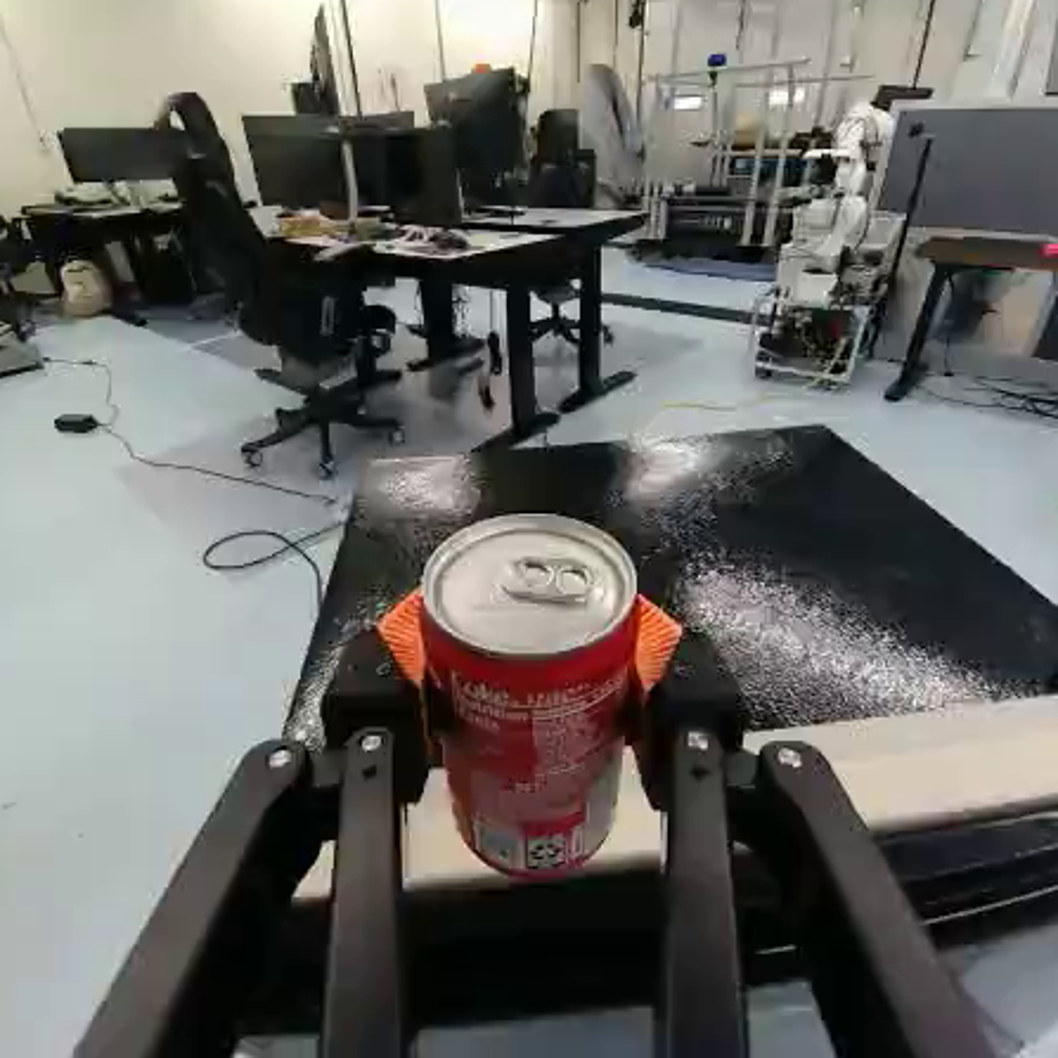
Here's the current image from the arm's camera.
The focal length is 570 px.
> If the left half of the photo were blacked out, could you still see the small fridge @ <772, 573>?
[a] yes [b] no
a
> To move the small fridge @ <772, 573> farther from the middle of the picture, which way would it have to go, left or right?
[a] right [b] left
a
